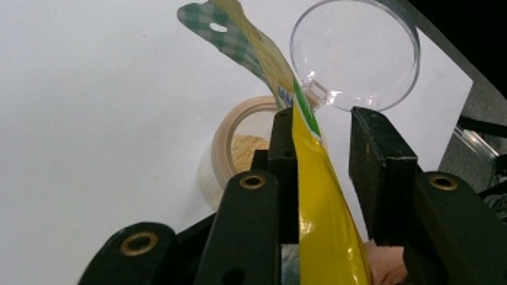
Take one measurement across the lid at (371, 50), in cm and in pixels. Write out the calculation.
True span ≈ 7.7 cm
Edges: (289, 50), (419, 50)
Apparent span = 419 − 289 = 130 px
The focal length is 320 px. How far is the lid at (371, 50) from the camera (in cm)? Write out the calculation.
Distance from the camera = focal length × true span / apparent span = 320 × 7.7 / 130 = 19.0 cm
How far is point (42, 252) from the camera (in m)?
0.218
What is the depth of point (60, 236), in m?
0.225
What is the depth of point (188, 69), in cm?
30.2
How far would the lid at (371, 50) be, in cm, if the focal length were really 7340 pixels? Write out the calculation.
Distance from the camera = focal length × true span / apparent span = 7340 × 7.7 / 130 = 434.8 cm
